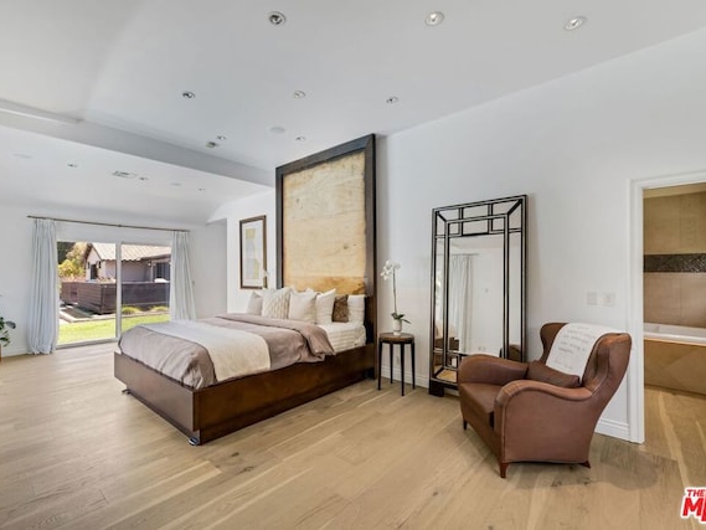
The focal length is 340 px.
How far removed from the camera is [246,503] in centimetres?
191

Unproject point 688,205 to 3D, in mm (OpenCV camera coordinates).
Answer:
(4260, -757, 4410)

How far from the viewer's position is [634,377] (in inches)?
105

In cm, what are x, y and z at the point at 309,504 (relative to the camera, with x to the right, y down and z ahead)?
(-25, 136, 190)

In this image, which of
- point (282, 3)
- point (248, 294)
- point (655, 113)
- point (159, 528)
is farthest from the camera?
point (248, 294)

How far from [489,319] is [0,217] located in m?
7.34

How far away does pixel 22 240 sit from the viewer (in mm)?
5399

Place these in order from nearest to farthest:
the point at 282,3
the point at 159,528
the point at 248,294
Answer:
the point at 159,528 → the point at 282,3 → the point at 248,294

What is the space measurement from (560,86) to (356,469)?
139 inches

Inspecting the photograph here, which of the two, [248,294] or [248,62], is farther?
[248,294]

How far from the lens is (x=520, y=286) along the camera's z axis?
312cm

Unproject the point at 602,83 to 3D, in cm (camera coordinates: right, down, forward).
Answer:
(203, -148, 281)

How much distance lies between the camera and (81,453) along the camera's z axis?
7.79 ft

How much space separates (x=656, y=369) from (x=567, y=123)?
2.81 meters

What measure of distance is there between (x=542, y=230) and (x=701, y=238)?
9.54 ft

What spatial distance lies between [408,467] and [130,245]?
22.2 ft

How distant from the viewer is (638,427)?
2623mm

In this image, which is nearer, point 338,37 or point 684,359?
point 338,37

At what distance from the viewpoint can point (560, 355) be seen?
2.57 m

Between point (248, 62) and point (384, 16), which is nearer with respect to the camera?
point (384, 16)

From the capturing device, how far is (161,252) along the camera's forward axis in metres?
7.20

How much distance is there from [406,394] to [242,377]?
1770mm

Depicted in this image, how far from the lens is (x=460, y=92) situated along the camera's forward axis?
322 cm
